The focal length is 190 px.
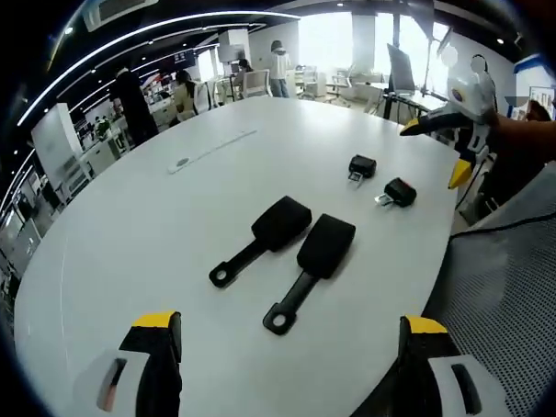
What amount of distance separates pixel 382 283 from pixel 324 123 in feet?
1.666

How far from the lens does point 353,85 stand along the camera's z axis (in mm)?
2903

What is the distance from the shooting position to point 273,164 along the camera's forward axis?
38.9 cm

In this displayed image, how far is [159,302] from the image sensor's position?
0.194 meters

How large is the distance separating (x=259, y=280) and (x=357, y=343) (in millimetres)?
131

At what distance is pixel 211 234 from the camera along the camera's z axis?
0.884 ft

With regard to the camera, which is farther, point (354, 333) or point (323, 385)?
point (354, 333)

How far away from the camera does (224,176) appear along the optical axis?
373 mm

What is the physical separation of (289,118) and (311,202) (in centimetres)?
41.8

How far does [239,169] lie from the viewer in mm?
387

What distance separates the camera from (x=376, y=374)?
121 mm

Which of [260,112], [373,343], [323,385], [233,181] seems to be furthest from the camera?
[260,112]

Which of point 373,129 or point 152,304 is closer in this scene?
point 152,304

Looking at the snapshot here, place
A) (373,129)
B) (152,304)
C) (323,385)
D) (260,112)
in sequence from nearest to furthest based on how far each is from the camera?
(323,385) → (152,304) → (373,129) → (260,112)

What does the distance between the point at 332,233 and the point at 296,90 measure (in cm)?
363.0

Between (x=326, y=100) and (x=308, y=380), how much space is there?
3.688m

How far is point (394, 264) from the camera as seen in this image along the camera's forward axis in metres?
0.209

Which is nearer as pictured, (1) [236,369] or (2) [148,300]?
(1) [236,369]

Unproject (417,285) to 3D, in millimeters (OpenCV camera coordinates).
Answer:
(173, 92, 183)

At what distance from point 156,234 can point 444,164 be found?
0.677m

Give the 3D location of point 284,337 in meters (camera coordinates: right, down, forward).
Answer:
(0.005, 0.129, 0.165)

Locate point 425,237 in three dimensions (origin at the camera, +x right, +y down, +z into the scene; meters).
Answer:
(0.222, 0.039, 0.231)

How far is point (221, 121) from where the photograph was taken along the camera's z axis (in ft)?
2.137
